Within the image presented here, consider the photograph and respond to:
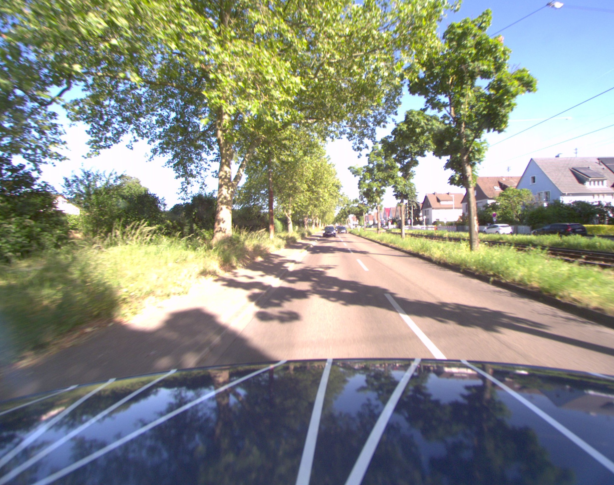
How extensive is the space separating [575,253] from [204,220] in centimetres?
2346

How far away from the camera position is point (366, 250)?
56.4ft

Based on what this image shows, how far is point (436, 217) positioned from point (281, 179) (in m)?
61.7

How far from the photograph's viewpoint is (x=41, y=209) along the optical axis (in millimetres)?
9603

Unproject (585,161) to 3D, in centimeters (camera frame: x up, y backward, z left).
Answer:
(1188, -3388, -4090)

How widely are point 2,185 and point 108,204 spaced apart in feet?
11.5

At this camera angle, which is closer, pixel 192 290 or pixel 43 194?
pixel 192 290

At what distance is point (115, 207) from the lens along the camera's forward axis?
1352 cm

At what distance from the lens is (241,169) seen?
41.2 feet

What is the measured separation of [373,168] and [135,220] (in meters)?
22.0

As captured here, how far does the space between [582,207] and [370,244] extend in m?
27.6

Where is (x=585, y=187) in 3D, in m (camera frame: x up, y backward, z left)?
(7.18, -30.79, -36.97)

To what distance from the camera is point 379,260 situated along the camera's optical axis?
39.2ft

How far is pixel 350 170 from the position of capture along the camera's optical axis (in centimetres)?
2766

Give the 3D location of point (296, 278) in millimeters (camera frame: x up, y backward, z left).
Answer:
(-1153, -8665, 283)

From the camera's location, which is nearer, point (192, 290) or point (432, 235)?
point (192, 290)

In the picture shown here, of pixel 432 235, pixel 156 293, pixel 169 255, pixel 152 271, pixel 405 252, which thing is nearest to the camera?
pixel 156 293

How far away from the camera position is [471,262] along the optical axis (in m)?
7.66

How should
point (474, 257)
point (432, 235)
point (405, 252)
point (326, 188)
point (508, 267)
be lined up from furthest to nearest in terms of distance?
point (432, 235) > point (326, 188) > point (405, 252) > point (474, 257) > point (508, 267)

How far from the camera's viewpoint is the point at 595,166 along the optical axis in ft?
108

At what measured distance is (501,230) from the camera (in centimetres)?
2939

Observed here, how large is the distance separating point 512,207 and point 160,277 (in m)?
43.8

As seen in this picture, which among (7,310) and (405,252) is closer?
(7,310)
